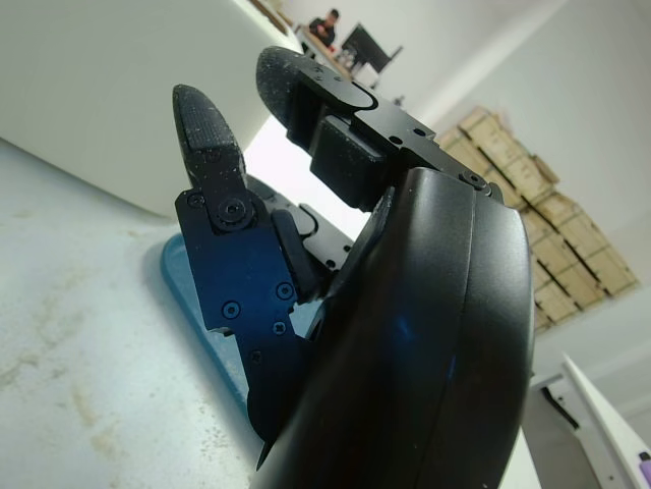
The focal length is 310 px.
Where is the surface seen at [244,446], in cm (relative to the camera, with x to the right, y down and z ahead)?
(-3.5, 10.3, 15.1)

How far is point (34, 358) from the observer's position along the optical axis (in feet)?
0.394

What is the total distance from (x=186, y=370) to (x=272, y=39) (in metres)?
0.177

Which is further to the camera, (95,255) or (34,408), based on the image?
(95,255)

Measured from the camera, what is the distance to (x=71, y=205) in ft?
0.557

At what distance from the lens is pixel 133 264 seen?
17.2 centimetres

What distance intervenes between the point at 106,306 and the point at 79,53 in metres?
0.123

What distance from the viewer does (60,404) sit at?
0.117m

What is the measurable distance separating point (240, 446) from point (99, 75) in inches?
7.80

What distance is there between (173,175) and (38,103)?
0.072 m

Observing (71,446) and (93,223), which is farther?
(93,223)

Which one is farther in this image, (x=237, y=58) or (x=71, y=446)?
(x=237, y=58)

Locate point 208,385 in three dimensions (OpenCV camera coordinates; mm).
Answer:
(-55, 76, 159)

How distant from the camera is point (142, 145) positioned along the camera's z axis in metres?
0.175

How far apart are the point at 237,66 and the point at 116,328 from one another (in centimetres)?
14.7

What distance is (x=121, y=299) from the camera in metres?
0.157

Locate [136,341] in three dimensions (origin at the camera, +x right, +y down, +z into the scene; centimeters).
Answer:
(-8.7, 5.0, 14.9)

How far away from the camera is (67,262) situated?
5.92 inches

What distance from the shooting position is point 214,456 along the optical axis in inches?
5.54

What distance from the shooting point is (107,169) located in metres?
0.179

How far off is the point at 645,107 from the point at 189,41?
9.892 feet
